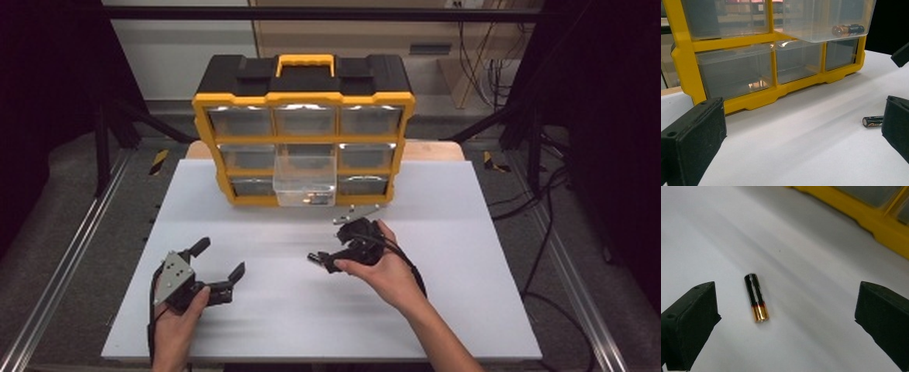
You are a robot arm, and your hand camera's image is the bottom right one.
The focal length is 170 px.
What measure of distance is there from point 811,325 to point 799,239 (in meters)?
0.102

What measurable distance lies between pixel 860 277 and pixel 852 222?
78 millimetres

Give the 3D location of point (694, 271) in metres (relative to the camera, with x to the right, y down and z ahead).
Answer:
(-0.104, -0.009, 0.185)

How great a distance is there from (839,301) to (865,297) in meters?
0.083

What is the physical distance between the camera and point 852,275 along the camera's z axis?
0.187 m

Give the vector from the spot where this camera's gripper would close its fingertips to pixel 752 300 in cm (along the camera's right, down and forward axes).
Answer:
(-3.2, 1.4, 4.8)

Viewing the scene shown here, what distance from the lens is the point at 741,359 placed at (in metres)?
0.148

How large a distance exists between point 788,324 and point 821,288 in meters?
0.051

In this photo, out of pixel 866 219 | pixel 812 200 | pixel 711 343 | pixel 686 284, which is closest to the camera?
pixel 711 343

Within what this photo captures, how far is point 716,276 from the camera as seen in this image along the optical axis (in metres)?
0.182

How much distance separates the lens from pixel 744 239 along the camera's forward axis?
206 millimetres

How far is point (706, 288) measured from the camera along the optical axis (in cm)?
8.3

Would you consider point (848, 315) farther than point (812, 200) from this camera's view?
No

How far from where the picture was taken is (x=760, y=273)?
7.32 inches

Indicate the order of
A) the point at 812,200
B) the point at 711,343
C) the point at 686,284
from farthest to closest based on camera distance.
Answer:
the point at 812,200 > the point at 686,284 > the point at 711,343

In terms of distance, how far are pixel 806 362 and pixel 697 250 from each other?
173 mm

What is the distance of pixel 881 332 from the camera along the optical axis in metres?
0.083

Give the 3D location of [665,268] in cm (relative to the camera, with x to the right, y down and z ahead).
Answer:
(-14.0, -1.2, 18.6)

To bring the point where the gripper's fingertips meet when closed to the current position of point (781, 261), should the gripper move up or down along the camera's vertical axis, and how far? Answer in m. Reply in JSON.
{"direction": "up", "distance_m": 0.026}

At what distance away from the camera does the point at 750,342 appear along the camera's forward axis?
154 mm

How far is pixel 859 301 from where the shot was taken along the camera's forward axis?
0.098 metres

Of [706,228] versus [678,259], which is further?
[706,228]

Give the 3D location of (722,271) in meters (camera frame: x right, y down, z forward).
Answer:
(-0.071, -0.008, 0.186)

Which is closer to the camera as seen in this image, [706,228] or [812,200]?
[706,228]

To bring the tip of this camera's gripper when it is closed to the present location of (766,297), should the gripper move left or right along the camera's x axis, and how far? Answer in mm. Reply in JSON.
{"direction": "left", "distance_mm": 20}

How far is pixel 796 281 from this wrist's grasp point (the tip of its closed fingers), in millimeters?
71

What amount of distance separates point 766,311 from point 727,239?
109 mm
